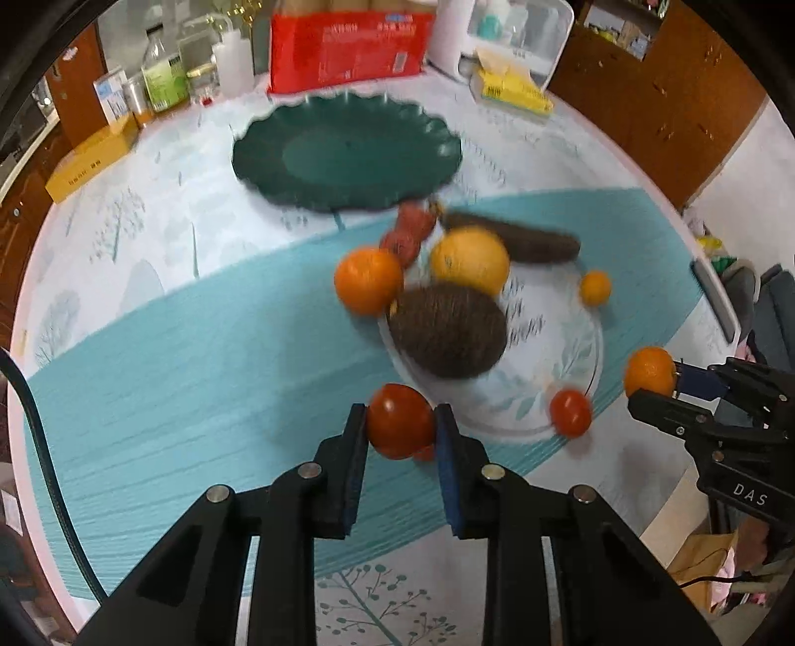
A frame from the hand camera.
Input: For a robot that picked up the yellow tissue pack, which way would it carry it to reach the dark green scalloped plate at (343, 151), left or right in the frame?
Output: left
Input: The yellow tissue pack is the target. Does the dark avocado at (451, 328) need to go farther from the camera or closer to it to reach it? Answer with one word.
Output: farther
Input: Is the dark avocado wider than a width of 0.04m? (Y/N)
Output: Y
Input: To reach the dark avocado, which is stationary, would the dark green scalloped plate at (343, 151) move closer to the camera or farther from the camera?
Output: closer
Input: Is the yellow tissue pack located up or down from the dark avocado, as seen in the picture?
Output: up
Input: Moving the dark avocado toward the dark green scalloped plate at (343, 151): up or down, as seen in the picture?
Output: up
